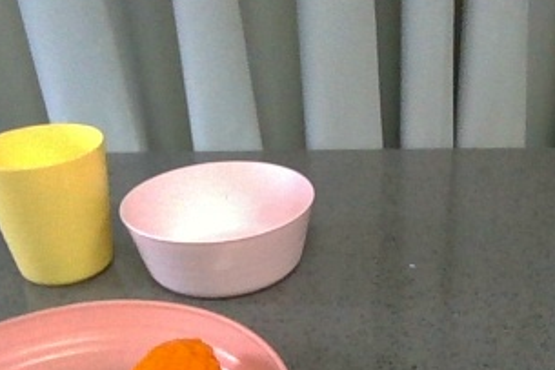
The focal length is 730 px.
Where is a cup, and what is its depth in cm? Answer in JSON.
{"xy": [40, 174], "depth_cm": 40.3}
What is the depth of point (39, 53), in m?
0.614
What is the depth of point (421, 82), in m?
0.621
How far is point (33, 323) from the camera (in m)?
0.375
